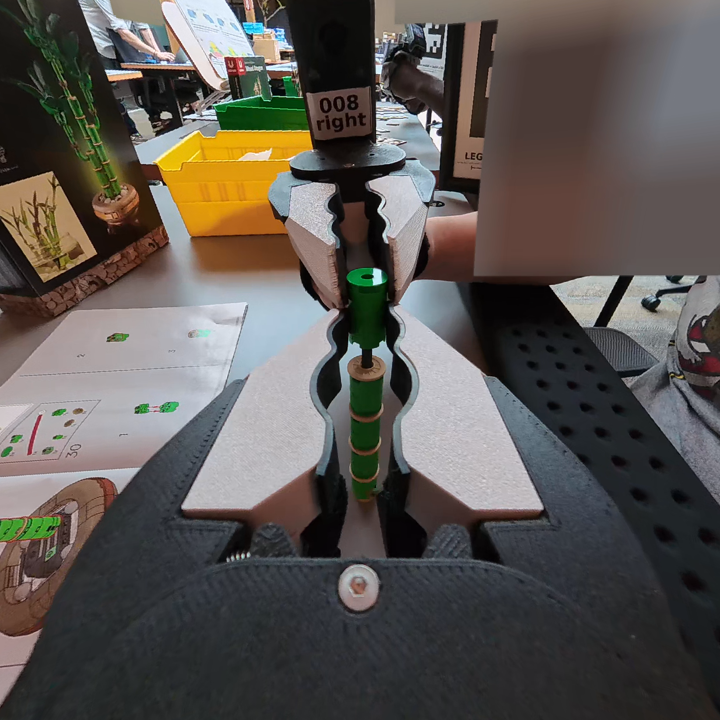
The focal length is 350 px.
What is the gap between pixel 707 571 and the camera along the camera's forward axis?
0.172 m

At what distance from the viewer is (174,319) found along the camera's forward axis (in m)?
0.360

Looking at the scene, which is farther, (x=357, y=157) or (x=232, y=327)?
(x=232, y=327)

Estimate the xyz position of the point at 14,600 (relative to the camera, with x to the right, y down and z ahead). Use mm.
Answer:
(-165, 115, 180)

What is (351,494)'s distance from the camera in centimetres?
22.5

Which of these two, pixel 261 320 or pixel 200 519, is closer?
pixel 200 519

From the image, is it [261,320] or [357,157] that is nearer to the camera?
[357,157]

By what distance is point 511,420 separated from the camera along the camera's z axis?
8.2cm

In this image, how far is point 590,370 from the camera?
0.928ft

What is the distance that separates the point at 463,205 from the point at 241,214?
15.15 inches

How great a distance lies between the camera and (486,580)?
0.052 m

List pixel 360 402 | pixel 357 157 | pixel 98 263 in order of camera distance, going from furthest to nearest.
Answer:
pixel 98 263
pixel 357 157
pixel 360 402

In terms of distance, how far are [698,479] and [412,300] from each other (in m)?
0.268

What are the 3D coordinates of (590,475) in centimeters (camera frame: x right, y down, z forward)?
(4.6, 2.3, 7.0)

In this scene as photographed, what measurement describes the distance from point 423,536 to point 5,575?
21.4 cm

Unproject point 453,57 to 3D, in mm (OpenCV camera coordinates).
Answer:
(144, -462, 512)

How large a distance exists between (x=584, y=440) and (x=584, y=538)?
7.92 inches

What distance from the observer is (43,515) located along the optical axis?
0.674 feet

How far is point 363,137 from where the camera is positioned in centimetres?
23.0

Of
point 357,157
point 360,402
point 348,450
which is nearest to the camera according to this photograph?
point 360,402

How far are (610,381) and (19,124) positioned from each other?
53.4 cm

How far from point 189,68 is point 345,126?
430.7 cm

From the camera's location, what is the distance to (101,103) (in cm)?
36.8
